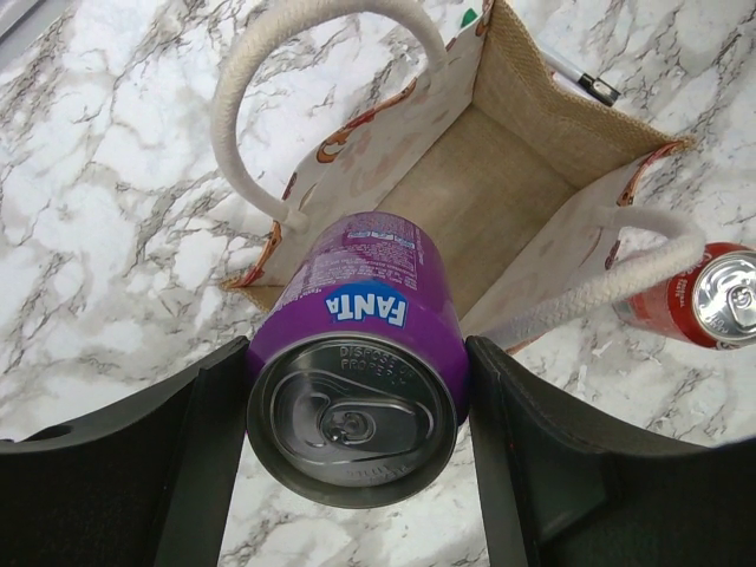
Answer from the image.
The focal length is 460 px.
1. How far apart are the open canvas bag at (555,112) and the purple Fanta can at (356,343) in real space, point to point?
A) 0.356 metres
B) 0.201 metres
B
2. In the real world, how wide is the purple Fanta can?
A) 0.121 metres
B) 0.058 metres
B
3. I'd like the distance from the camera to the purple Fanta can.
A) 0.025 metres
B) 0.052 metres
C) 0.111 metres
D) 0.012 metres
C
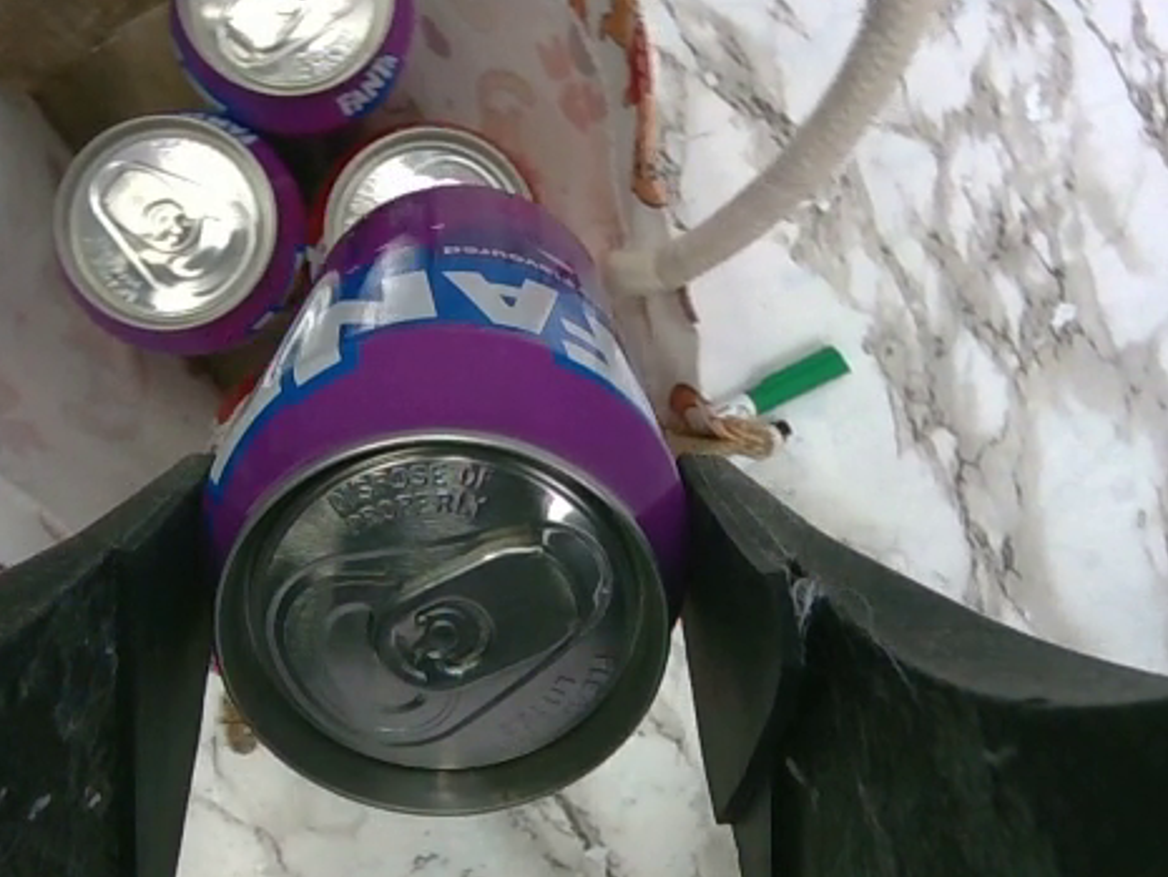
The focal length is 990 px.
4. How far apart are the can at (167,222) and the held can at (445,496) in real space, point to point?
A) 0.752 metres
B) 1.613 metres
C) 0.163 metres
D) 0.350 metres
C
5. In the real world, how wide is the can?
A) 0.060 metres
B) 0.016 metres
C) 0.031 metres
D) 0.118 metres
A
6. I'd like the distance from the camera to the can.
A) 0.524 metres
B) 0.248 metres
C) 1.108 metres
B
